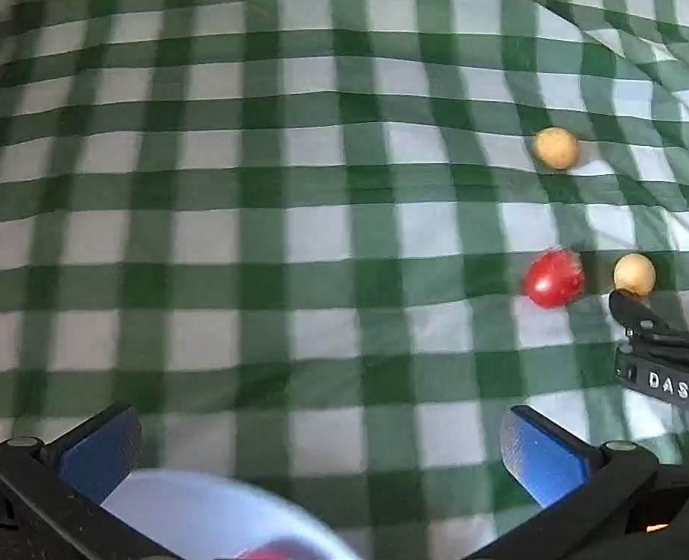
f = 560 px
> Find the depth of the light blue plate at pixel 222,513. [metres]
0.207 m.
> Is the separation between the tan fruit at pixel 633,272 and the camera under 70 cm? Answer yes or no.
Yes.
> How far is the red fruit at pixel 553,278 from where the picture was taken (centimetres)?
27.6 cm.
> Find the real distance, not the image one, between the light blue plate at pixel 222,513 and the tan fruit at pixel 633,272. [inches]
9.7 in.
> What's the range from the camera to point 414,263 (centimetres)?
28.8 cm.
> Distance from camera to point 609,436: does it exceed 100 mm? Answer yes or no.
Yes.
